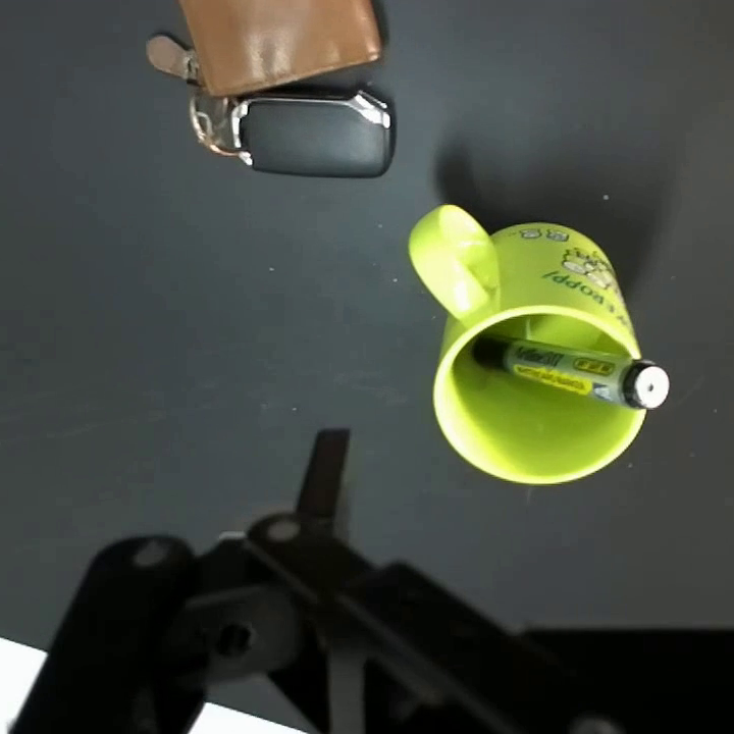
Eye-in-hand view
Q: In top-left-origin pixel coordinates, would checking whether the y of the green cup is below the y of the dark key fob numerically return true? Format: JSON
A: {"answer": "no"}
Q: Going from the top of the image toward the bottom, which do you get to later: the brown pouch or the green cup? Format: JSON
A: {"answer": "the green cup"}
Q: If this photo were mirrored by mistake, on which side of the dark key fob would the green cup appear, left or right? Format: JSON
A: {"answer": "left"}
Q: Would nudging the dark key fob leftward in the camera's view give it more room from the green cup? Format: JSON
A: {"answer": "yes"}
